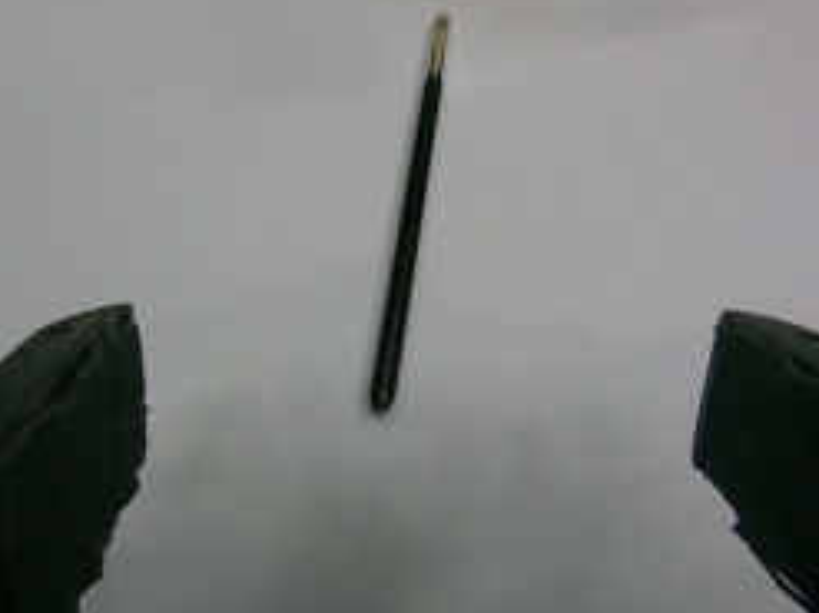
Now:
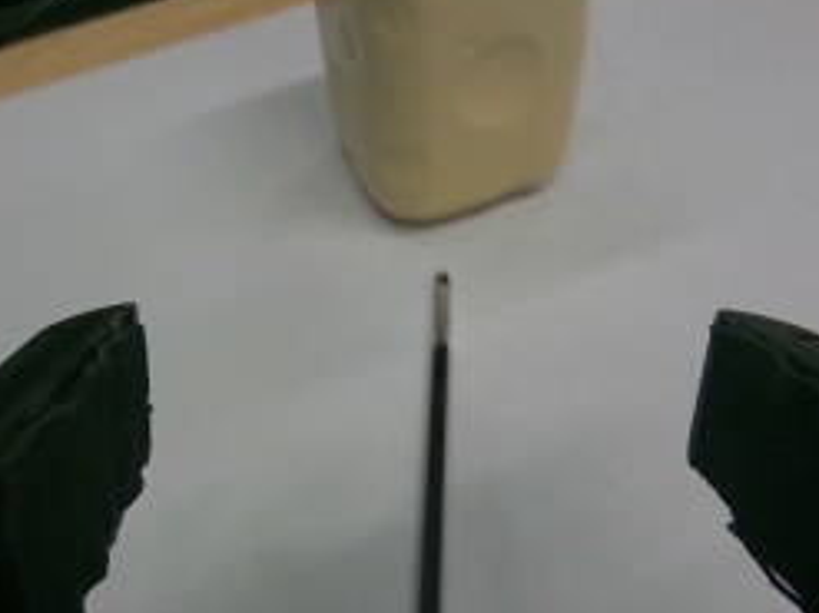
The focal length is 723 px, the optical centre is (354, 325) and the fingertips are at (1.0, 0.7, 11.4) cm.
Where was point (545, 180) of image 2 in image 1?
out of view
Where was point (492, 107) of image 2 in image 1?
out of view
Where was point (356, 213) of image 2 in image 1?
out of view
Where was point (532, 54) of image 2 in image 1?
out of view
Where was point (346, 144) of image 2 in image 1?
out of view
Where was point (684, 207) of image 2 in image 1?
out of view
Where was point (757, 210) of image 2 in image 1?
[792, 8]
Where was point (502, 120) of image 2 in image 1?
out of view
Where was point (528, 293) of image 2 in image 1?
[536, 48]
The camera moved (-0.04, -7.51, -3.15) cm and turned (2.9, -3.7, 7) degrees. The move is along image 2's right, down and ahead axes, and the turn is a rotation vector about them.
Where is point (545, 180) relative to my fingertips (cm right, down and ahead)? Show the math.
In image 1: out of view, so can't triangulate
Depth by eye ≈ 29.4 cm
Right of the camera = (x - centre x) · depth / focal length = (545 - 354) · 29.4 / 723 = 7.8 cm
Down from the camera = (y - centre y) · depth / focal length = (180 - 325) · 29.4 / 723 = -5.9 cm
From the fingertips = (right, down, depth) - fingertips = (7.8, -5.9, 29.4) - (1.0, 0.7, 11.4) = (6.8, -6.6, 18.0) cm
If I closed now, would that point be between the fingertips? no
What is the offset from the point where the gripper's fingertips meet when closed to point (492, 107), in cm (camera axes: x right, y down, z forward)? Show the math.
In image 1: out of view, so can't triangulate
Depth by eye ≈ 25.2 cm
Right of the camera = (x - centre x) · depth / focal length = (492 - 354) · 25.2 / 723 = 4.8 cm
Down from the camera = (y - centre y) · depth / focal length = (107 - 325) · 25.2 / 723 = -7.6 cm
From the fingertips = (right, down, depth) - fingertips = (4.8, -7.6, 25.2) - (1.0, 0.7, 11.4) = (3.8, -8.3, 13.8) cm
If I closed now, would that point be between the fingertips? no
